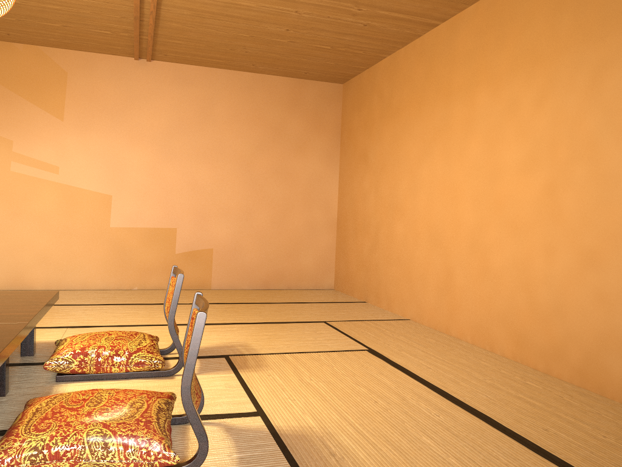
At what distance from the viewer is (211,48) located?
5.33 metres

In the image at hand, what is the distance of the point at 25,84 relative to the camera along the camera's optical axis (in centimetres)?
547

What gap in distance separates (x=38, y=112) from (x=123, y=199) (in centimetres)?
120

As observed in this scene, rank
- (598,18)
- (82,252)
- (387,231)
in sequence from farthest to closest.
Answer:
(82,252) > (387,231) > (598,18)

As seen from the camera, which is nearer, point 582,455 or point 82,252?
point 582,455

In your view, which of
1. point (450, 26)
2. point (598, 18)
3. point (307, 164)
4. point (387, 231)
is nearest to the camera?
point (598, 18)

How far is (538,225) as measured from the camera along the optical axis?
10.8ft

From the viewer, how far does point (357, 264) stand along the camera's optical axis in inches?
235

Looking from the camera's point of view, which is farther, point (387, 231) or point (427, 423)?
point (387, 231)

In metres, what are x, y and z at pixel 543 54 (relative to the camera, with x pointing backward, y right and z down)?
(-3.30, 1.42, -1.16)

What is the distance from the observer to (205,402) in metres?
2.47

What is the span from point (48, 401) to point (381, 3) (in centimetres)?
351

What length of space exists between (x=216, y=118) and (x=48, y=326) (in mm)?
3072

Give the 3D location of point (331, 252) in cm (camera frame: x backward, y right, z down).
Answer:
(-660, 25, 10)

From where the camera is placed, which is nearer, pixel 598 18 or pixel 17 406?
pixel 17 406

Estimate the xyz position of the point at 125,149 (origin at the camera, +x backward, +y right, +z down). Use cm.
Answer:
(-580, -200, -102)

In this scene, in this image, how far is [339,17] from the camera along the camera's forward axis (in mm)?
4385

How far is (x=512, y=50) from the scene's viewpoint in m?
3.57

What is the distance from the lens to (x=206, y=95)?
6036 mm

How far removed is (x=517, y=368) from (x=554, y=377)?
0.23 metres

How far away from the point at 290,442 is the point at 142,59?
495cm

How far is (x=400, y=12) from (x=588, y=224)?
7.48 ft

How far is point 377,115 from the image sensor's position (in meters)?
5.56
